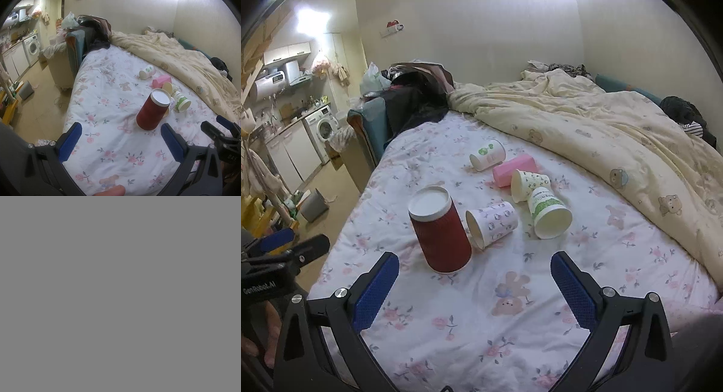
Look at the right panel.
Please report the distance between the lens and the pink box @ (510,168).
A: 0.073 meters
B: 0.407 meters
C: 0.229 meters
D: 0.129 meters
B: 0.407 meters
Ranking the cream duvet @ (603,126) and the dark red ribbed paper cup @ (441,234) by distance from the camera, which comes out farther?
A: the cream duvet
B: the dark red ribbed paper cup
A: the cream duvet
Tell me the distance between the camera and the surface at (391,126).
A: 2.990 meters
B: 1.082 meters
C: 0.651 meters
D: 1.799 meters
C: 0.651 meters
